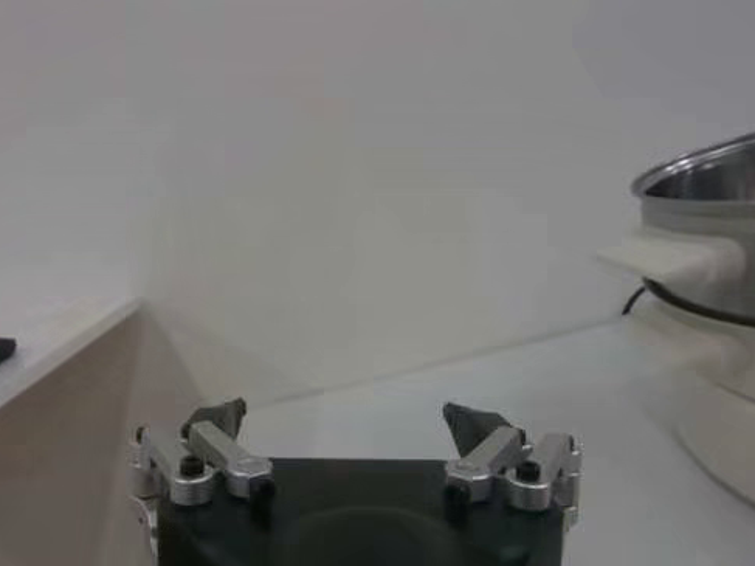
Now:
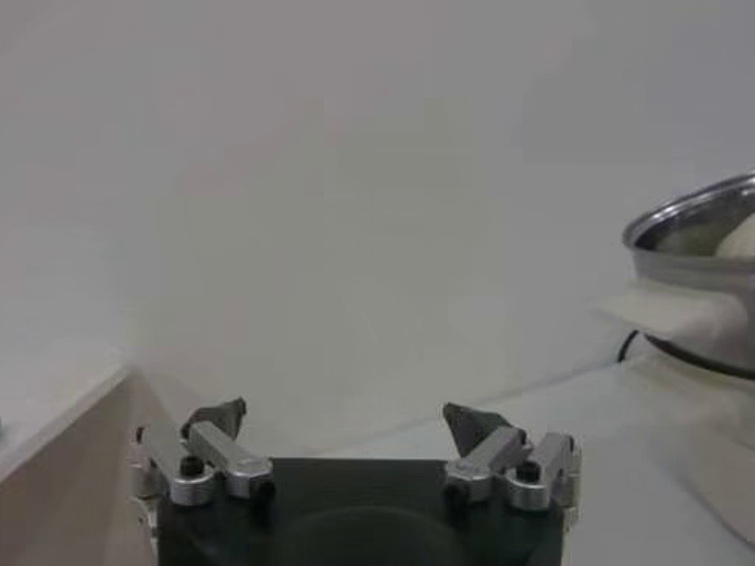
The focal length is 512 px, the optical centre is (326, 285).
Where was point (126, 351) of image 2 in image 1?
[136, 285]
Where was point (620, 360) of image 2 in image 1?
[625, 313]
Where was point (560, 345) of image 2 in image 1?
[564, 299]
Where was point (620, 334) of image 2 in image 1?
[627, 288]
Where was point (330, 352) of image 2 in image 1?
[336, 296]
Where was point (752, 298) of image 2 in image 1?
[754, 243]
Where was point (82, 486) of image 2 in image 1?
[93, 413]
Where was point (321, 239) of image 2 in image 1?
[332, 182]
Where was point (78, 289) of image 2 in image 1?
[90, 222]
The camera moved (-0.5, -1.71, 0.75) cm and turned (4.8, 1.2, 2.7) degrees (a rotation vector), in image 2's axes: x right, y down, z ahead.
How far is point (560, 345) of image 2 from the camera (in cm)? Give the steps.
Same point in image 1: (564, 299)
Lens distortion: small
Without the rotation = (564, 299) rotated by (-4.8, -1.2, -2.7) degrees = (554, 331)
Shift in y = 331 − 345 = -14 px
Pixels from centre = 331 − 285 = 46 px
Depth = (focal length × move down − pixels from centre × move ahead) / shift = (512 × (-1.71) − 46 × 0.75) / (-14) = (-875.52 − 34.5) / (-14) = -910.02 / (-14) = 65.0 cm
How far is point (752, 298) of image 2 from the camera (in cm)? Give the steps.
Same point in image 1: (754, 243)
Lens distortion: small
Without the rotation = (754, 243) rotated by (-4.8, -1.2, -2.7) degrees = (733, 267)
Shift in y = 267 − 298 = -31 px
Pixels from centre = 267 − 285 = -18 px
Depth = (focal length × move down − pixels from centre × move ahead) / shift = (512 × (-1.71) − (-18) × 0.75) / (-31) = (-875.52 − (-13.5)) / (-31) = -862.02 / (-31) = 27.8 cm
